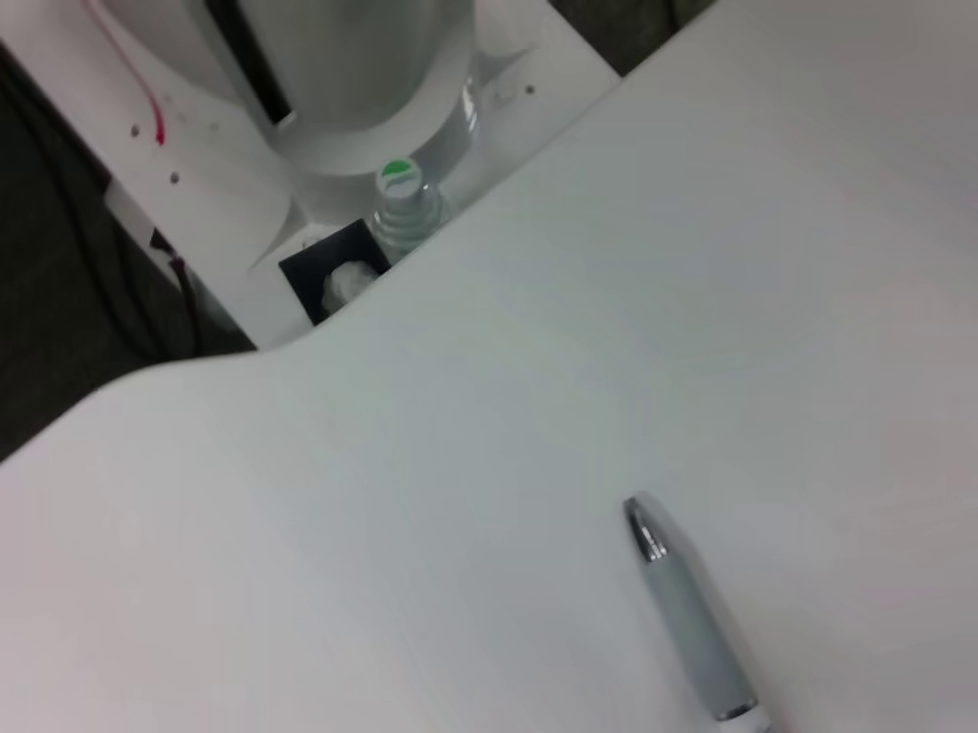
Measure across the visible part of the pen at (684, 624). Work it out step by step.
True span ≈ 1.1 cm
Endpoints: (670, 632), (709, 611)
Span in pixels = √((709 - 670)² + (632 - 611)²) = 44 px
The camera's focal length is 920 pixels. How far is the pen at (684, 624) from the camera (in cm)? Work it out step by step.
Distance = focal length · true span / span in pixels = 920 · 1.1 / 44 = 23.0 cm
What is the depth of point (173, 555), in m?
0.242
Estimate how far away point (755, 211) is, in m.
0.259
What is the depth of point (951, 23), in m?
0.270
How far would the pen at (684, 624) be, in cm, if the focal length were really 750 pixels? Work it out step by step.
Distance = focal length · true span / span in pixels = 750 · 1.1 / 44 = 18.8 cm
